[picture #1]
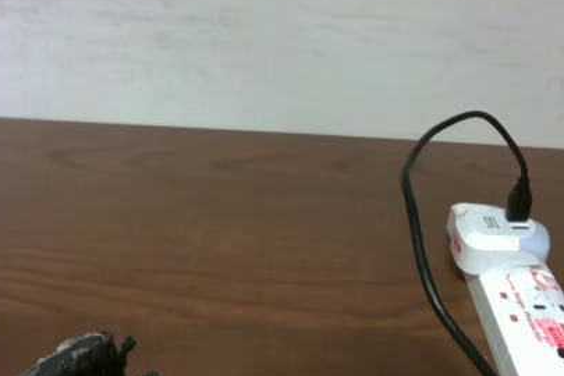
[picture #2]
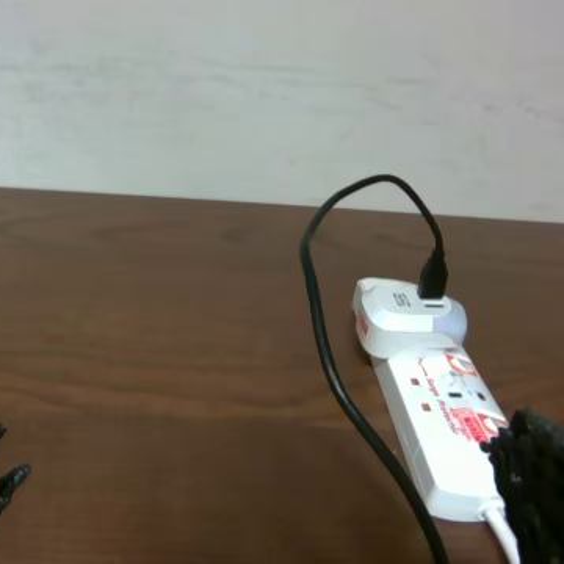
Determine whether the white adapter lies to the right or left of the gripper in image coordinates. right
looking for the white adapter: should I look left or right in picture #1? right
